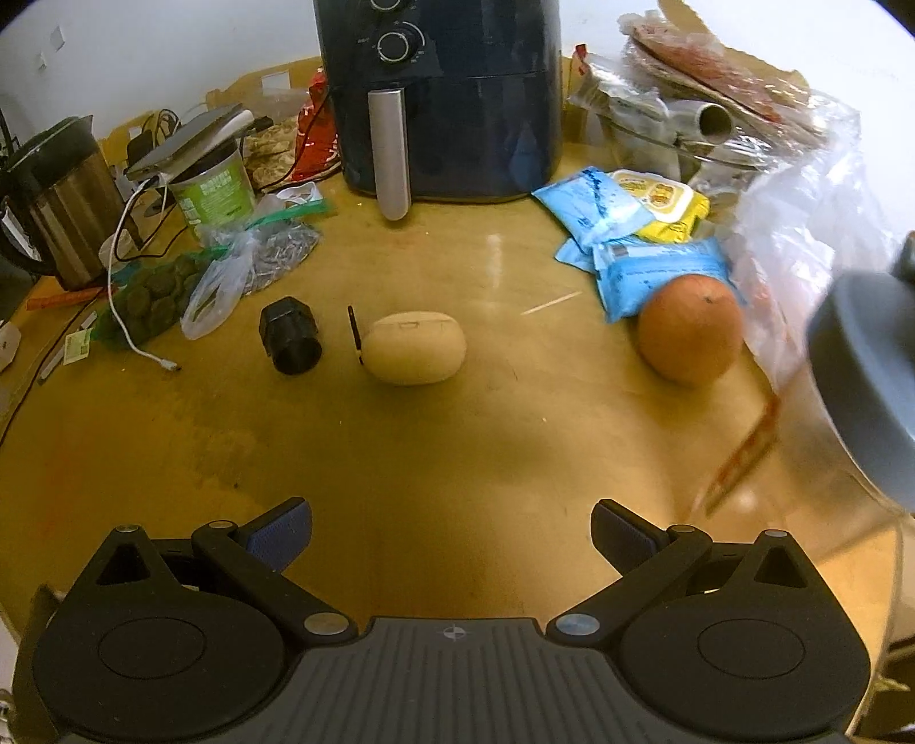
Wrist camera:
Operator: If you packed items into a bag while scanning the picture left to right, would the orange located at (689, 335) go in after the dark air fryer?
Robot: yes
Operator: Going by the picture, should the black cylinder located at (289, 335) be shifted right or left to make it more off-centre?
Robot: left
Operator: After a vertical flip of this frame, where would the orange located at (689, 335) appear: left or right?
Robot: right
